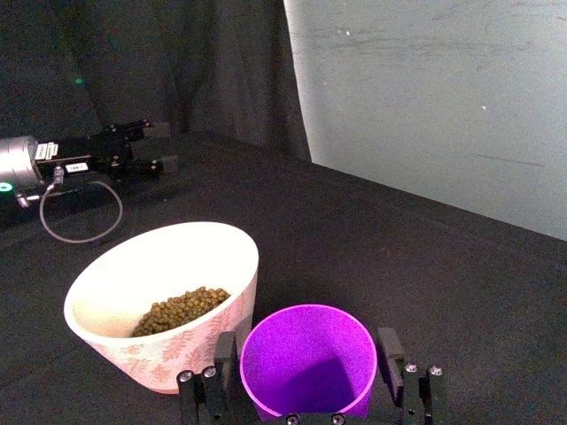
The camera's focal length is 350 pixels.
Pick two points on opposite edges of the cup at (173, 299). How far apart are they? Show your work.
Actual span ≈ 12.3 cm
Edge pixels: (99, 352), (254, 242)
Span in pixels = √((254 − 99)² + (352 − 242)²) = 190 px
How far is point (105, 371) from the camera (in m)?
0.270
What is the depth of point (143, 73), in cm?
80.8
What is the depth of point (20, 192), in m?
0.405
